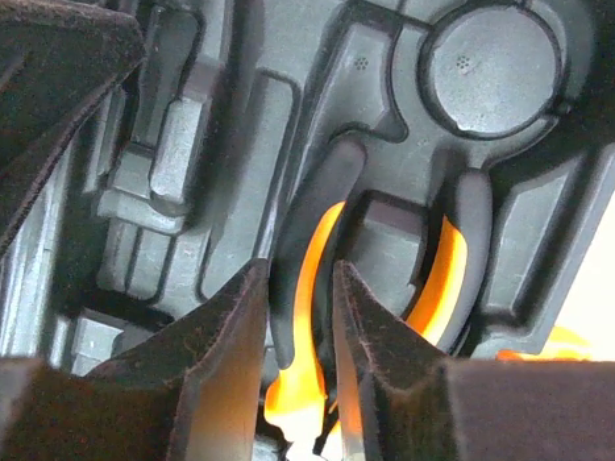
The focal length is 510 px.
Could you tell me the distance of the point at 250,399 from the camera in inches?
4.81

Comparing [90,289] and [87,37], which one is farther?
[90,289]

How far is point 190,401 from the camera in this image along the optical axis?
6.9cm

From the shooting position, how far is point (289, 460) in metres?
0.173

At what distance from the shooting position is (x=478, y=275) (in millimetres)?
141

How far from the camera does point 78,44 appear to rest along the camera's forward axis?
0.109 meters

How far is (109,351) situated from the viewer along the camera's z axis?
0.562 ft

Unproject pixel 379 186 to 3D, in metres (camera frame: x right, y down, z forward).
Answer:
(0.022, -0.013, 0.151)

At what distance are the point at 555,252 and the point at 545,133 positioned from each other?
3.4 centimetres

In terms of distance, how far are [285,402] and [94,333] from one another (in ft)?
0.218

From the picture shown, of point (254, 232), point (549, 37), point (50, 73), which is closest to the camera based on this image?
point (50, 73)

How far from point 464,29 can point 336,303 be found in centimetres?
7.9

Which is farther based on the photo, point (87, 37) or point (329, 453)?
point (329, 453)

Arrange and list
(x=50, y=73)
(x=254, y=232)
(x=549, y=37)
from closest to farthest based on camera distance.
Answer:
1. (x=50, y=73)
2. (x=549, y=37)
3. (x=254, y=232)

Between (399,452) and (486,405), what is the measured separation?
0.024 metres

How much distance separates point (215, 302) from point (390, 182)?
0.217 feet

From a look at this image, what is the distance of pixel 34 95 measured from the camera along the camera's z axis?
0.107m

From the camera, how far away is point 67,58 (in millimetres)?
109

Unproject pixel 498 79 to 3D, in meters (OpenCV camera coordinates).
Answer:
(0.051, -0.040, 0.132)

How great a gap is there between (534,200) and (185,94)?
0.320 ft

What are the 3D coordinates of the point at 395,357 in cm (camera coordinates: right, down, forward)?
(1.4, 2.0, 8.1)

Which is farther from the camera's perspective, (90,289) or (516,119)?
(90,289)

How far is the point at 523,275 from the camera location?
0.140 metres
